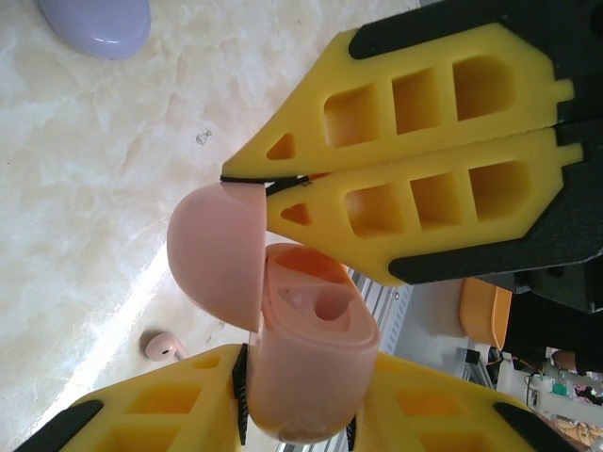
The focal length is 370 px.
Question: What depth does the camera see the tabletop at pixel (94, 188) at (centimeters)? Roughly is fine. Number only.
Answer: 19

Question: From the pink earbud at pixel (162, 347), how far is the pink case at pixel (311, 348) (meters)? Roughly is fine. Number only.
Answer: 0.18

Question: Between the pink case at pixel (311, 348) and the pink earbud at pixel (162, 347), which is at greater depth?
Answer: pink earbud

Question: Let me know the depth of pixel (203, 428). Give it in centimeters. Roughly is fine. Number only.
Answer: 6

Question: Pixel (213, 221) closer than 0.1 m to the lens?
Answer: Yep.

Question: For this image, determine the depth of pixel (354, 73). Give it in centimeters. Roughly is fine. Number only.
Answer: 7

